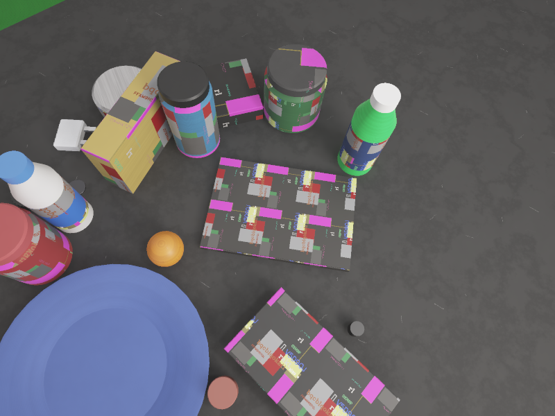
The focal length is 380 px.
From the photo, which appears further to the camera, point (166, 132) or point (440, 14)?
point (440, 14)

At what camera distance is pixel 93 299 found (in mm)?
442

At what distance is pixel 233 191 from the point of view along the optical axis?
502 mm

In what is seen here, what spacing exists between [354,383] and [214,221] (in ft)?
0.81

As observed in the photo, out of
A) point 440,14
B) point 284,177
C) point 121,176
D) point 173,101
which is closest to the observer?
point 173,101

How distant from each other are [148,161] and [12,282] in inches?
8.48

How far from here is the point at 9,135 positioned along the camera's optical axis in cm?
52.7

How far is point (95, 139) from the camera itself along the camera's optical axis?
0.43 m

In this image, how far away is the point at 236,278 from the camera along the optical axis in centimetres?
46.8

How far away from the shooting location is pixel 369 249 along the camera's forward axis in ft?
1.61

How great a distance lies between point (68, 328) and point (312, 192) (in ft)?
1.10

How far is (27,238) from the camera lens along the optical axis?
1.239ft

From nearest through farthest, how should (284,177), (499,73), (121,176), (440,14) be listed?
(121,176) < (284,177) < (499,73) < (440,14)

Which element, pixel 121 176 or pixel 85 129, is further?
pixel 85 129

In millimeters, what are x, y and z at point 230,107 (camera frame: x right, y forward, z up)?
(-65, 527, 139)

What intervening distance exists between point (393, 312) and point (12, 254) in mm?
417

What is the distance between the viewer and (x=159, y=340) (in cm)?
43.3

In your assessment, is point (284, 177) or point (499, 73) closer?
point (284, 177)

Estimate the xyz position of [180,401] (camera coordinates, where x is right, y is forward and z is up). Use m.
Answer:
(-0.103, 0.404, -0.206)

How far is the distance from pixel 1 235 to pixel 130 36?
38.2 centimetres

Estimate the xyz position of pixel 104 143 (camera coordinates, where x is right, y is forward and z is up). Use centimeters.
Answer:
(-19.6, 42.9, 7.4)

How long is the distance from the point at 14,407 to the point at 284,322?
11.52 inches

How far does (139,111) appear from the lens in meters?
0.45
